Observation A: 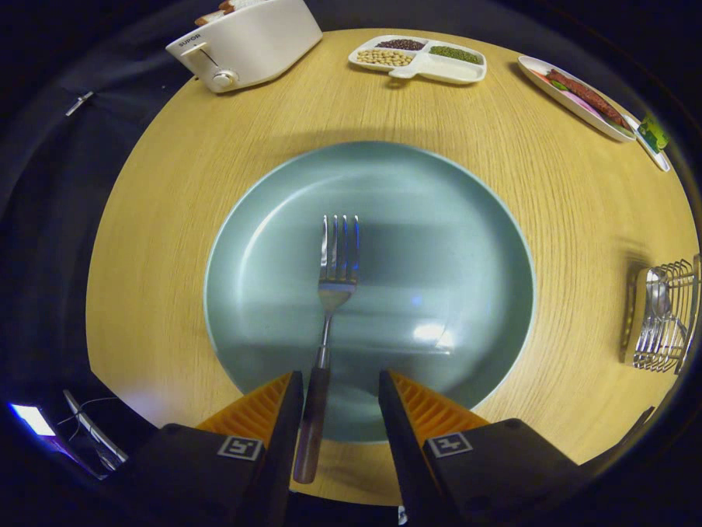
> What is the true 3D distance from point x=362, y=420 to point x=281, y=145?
They're about 26.2 centimetres apart.
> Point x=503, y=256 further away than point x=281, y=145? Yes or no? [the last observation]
no
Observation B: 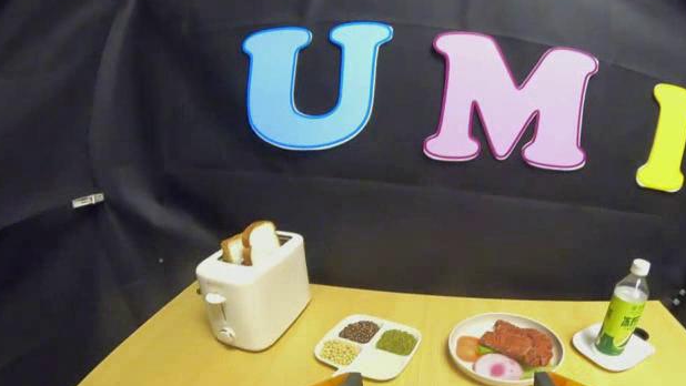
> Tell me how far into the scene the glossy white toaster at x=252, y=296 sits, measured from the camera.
It's 56.4 centimetres away.
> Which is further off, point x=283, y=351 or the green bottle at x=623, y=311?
I'd go with point x=283, y=351.
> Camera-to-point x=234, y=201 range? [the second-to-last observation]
The camera is 20.3 centimetres from point x=234, y=201.
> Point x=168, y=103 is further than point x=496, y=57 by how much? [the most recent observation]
Point x=168, y=103 is 21.5 centimetres farther back.
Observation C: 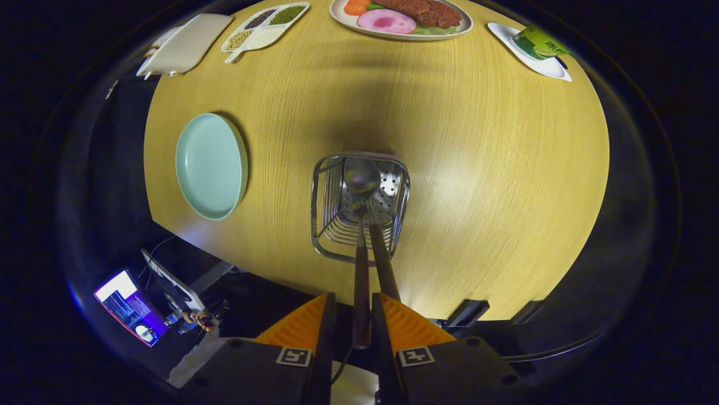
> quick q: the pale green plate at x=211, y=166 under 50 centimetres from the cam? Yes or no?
yes
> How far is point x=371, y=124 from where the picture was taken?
I'd estimate 23.2 centimetres.
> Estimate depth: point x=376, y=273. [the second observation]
85.0 centimetres.
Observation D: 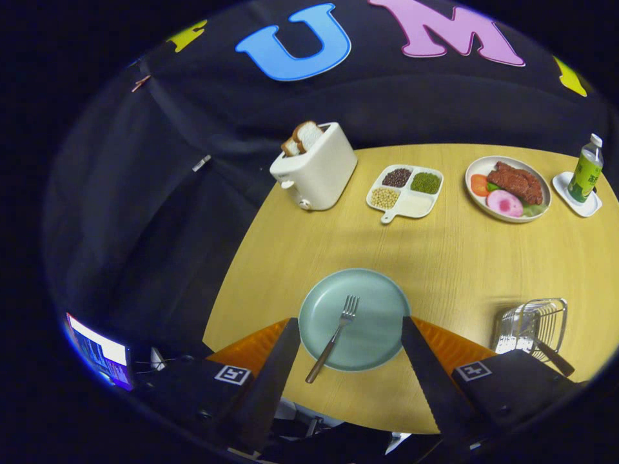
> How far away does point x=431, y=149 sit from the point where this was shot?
50.9 centimetres, roughly.
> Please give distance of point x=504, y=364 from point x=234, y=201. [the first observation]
The distance is about 24.8 centimetres.
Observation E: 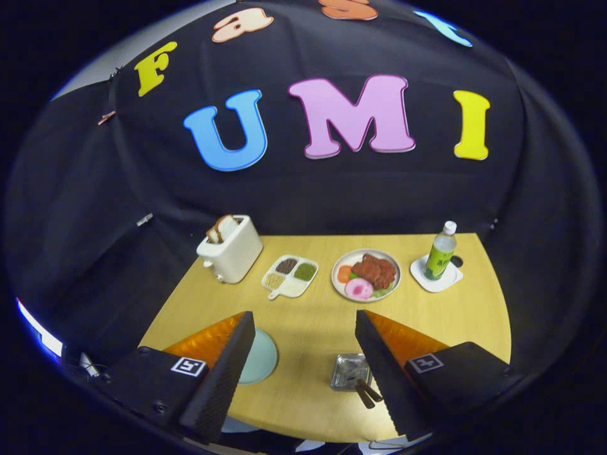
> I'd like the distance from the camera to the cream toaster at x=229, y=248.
63.0 centimetres.
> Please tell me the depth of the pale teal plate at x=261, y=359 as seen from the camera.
It's about 40.6 centimetres away.
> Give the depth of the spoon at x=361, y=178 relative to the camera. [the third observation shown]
Depth: 23.5 centimetres.
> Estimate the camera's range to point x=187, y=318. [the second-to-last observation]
It's about 83.5 centimetres away.
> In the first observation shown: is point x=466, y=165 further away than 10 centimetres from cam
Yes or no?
yes
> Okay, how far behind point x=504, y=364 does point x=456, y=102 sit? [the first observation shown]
My estimate is 6.7 centimetres.
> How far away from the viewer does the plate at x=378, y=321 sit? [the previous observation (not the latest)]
I'd say 30.2 centimetres.
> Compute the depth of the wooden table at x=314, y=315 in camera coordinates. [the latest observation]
It's 50.9 centimetres away.
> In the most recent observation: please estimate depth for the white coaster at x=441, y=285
I'd say 46.9 centimetres.
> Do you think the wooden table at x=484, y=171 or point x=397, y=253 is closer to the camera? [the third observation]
The wooden table at x=484, y=171, it seems.
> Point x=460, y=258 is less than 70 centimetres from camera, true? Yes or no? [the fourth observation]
yes
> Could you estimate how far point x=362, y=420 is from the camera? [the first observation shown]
About 13.6 centimetres from the camera.
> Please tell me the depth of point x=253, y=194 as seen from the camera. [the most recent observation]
The camera is 81.0 centimetres from point x=253, y=194.
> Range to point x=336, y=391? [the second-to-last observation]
That's 26.2 centimetres.
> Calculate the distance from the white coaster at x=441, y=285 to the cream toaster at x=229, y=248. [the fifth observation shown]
~65.5 centimetres
